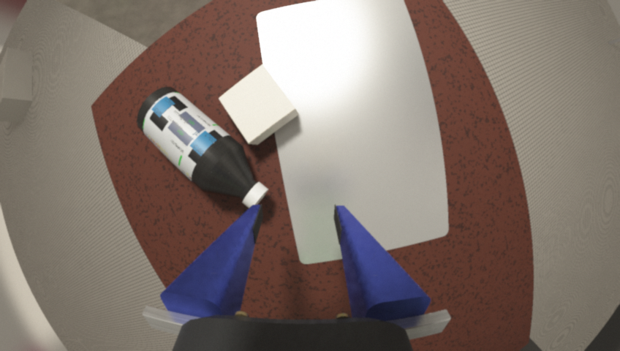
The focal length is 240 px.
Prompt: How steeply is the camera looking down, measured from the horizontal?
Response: 83°

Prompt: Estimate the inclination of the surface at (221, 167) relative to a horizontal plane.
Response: 36°

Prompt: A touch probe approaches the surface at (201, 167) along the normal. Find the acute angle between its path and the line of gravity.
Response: 5°

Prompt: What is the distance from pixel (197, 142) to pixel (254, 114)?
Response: 0.07 m

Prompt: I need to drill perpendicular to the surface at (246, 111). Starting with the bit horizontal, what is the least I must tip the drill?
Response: 90°

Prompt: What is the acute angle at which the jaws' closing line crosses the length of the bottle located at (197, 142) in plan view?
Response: 38°

